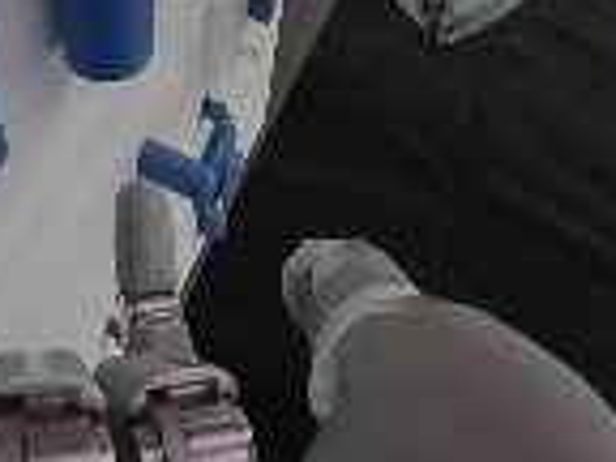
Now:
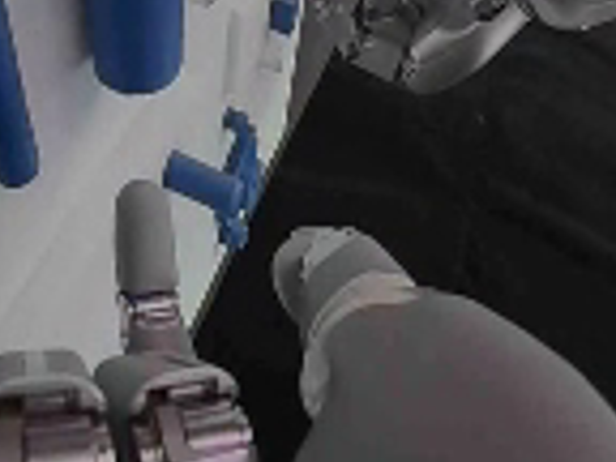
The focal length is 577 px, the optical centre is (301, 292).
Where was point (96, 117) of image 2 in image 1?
[66, 105]
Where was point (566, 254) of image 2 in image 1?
[549, 246]
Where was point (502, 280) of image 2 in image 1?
[485, 271]
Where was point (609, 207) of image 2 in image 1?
[593, 200]
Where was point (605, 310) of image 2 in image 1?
[588, 302]
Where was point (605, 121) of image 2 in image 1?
[589, 115]
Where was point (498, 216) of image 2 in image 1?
[481, 207]
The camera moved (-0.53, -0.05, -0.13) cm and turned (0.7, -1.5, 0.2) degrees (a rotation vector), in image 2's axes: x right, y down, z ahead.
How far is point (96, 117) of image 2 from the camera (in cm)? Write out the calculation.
Same point in image 1: (66, 105)
Lens distortion: too large to triangulate
Depth by eye ≈ 20.6 cm
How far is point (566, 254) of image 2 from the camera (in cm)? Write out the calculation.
Same point in image 1: (549, 246)
Lens distortion: too large to triangulate
Depth by eye ≈ 123.9 cm
